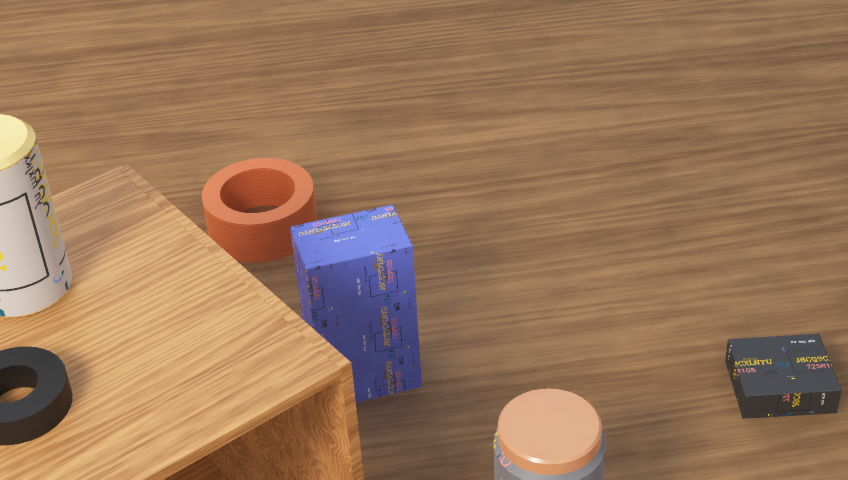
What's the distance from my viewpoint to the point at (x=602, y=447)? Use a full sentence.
From the viewpoint of this photo, the point at (x=602, y=447) is 99.7 centimeters away.
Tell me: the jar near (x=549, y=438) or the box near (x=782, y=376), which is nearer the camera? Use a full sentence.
Of the jar near (x=549, y=438) and the box near (x=782, y=376), the shallower in depth is the jar.
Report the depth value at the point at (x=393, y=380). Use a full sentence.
Judging by eye, the point at (x=393, y=380) is 122.6 centimeters from the camera.
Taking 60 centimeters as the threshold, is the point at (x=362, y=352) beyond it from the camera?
yes
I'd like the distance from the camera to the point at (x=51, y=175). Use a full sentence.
From the lens, the point at (x=51, y=175) is about 152.3 centimeters away.
